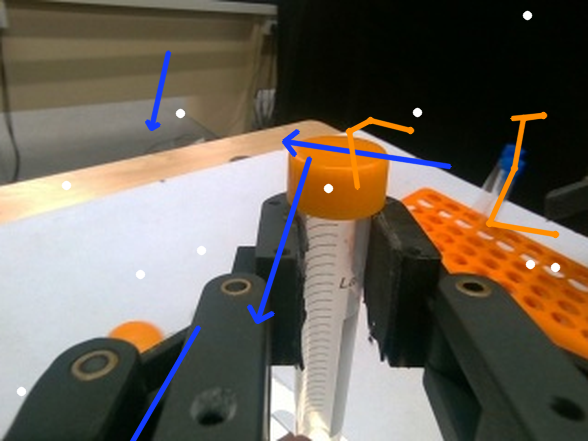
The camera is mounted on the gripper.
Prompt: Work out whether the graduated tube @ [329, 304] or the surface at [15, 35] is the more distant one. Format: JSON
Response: {"answer": "surface at [15, 35]"}

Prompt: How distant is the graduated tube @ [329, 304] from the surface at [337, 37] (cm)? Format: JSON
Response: {"answer_cm": 151.3}

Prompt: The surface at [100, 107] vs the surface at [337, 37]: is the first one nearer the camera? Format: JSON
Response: {"answer": false}

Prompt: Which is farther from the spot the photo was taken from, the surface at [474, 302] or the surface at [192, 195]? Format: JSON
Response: {"answer": "surface at [192, 195]"}

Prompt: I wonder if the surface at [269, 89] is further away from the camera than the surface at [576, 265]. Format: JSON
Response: {"answer": true}

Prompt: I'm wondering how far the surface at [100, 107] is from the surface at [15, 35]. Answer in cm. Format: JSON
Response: {"answer_cm": 103.9}

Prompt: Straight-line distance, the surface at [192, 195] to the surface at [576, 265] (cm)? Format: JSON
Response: {"answer_cm": 40.2}

